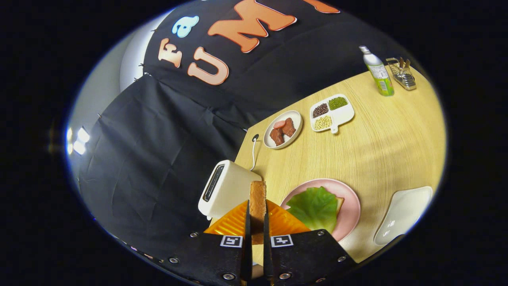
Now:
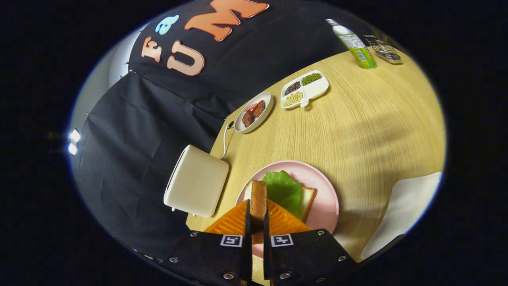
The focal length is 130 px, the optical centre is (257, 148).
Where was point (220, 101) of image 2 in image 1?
[240, 111]
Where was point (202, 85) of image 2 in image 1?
[224, 95]
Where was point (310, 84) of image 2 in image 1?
[338, 110]
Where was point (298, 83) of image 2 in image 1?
[325, 106]
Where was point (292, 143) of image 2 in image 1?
[324, 163]
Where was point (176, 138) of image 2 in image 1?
[197, 147]
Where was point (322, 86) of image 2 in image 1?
[349, 114]
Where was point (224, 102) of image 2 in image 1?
[243, 112]
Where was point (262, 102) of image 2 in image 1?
[289, 120]
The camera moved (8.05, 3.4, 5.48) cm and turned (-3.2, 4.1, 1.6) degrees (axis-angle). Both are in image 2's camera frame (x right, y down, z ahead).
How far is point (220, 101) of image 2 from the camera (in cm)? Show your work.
Match in image 1: (240, 111)
Lens distortion: too large to triangulate
Depth ≈ 100.3 cm
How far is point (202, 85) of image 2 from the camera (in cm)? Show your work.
Match in image 1: (224, 95)
Lens distortion: too large to triangulate
Depth ≈ 82.0 cm
